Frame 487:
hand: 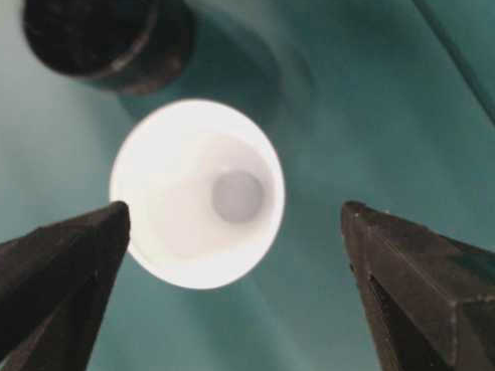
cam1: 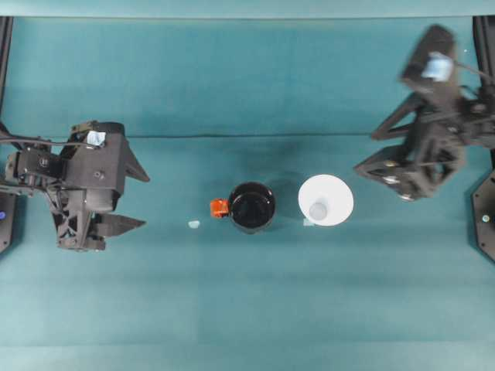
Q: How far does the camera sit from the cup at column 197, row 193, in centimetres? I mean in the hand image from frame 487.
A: 34.5 centimetres.
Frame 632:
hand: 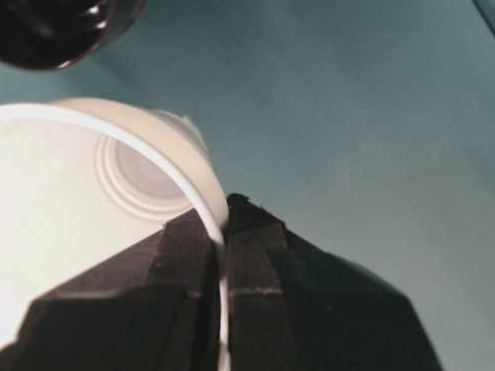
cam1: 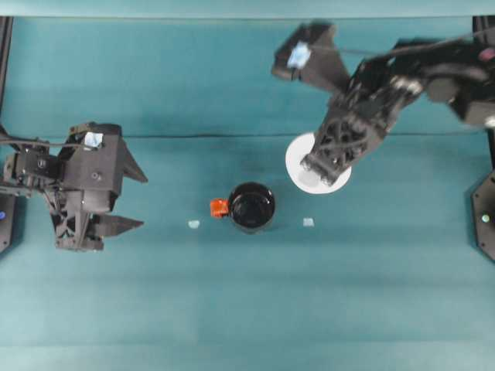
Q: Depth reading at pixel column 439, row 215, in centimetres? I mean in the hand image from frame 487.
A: 31.8 centimetres.
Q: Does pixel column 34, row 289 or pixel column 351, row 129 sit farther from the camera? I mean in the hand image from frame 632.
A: Pixel column 351, row 129.
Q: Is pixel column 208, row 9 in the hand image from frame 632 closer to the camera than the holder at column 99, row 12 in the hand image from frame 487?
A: Yes.
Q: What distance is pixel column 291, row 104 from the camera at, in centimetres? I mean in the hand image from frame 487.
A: 34.1 centimetres.
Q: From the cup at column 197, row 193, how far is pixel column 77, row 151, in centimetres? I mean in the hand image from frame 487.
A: 7.9 centimetres.
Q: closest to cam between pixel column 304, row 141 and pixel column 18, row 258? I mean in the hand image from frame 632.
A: Pixel column 18, row 258.
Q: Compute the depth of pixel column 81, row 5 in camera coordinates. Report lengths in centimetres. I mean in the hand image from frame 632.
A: 31.0 centimetres.
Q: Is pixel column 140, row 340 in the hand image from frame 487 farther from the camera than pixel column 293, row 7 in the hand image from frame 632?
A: Yes.
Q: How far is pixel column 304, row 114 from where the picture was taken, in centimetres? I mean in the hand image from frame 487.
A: 33.9 centimetres.
